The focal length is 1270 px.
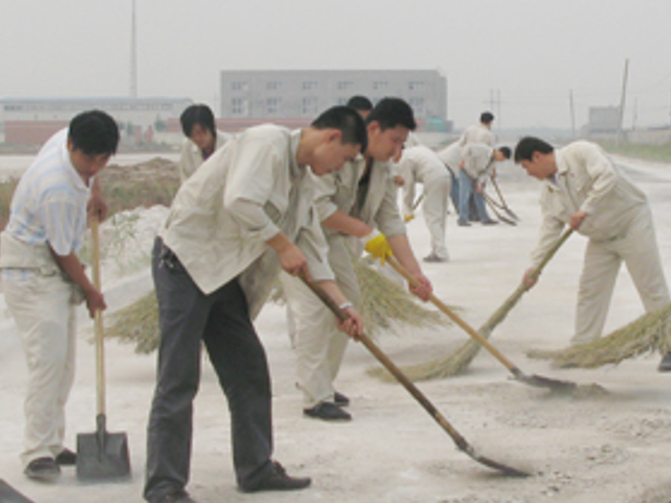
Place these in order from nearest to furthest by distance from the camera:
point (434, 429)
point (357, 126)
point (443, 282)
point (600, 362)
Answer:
point (357, 126) < point (434, 429) < point (600, 362) < point (443, 282)

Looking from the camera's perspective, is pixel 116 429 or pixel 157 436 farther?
pixel 116 429

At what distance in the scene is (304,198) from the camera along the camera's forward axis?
4986 mm

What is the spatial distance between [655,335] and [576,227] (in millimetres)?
826

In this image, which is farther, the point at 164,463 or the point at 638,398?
the point at 638,398

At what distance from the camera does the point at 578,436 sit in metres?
5.93

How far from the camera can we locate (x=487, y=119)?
19588 mm

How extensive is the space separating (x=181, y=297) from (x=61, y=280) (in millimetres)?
797

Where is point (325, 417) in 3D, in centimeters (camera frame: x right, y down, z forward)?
(-5, 84, 651)

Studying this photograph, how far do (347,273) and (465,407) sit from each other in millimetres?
1101

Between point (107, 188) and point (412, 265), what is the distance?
19156 millimetres

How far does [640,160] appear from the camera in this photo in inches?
2476

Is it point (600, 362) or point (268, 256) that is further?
point (600, 362)

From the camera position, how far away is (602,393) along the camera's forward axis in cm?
688

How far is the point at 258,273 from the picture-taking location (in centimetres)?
502

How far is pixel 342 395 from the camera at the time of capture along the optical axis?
6921 mm

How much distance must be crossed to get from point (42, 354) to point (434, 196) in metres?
9.12

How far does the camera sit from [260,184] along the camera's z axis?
15.1 feet

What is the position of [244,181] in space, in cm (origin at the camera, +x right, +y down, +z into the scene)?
(-32, -25, 458)

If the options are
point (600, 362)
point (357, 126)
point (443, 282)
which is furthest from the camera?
point (443, 282)

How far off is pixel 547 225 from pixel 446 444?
2907 mm

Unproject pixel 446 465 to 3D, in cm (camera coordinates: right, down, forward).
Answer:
(47, 91, 540)

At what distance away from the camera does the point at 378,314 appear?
875cm
